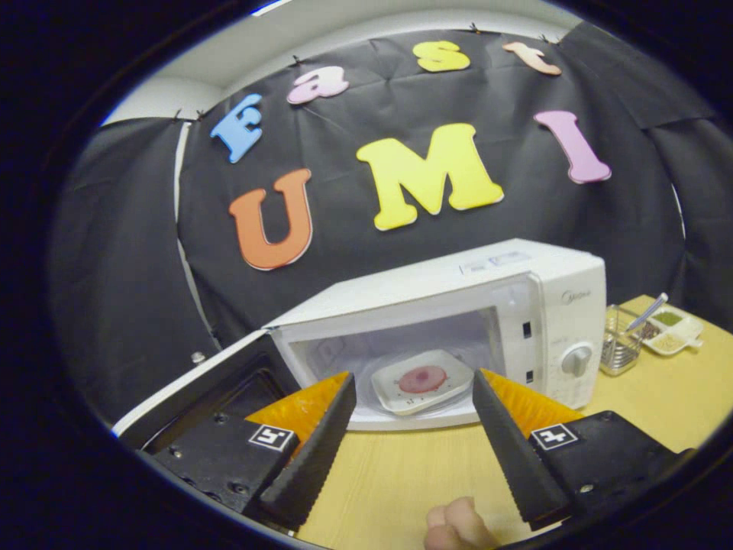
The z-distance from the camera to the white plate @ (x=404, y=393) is 35.3 cm.
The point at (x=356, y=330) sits 28.6 cm from the camera.
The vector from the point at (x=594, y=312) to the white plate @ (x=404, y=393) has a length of 31.2 cm.
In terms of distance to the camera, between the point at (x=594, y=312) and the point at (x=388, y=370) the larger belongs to the point at (x=388, y=370).
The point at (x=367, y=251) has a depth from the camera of 62.8 cm.
